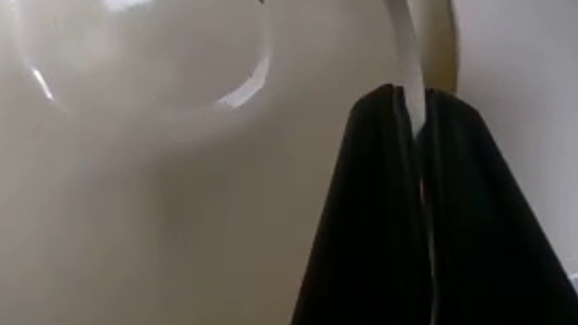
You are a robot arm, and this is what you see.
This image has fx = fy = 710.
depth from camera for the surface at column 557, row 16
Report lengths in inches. 7.4 in
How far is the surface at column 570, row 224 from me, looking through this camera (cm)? 18.8 cm
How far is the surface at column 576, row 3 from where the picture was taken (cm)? 18.6 cm
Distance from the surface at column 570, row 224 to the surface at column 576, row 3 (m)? 0.061 m
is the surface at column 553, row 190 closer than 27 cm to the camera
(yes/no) yes
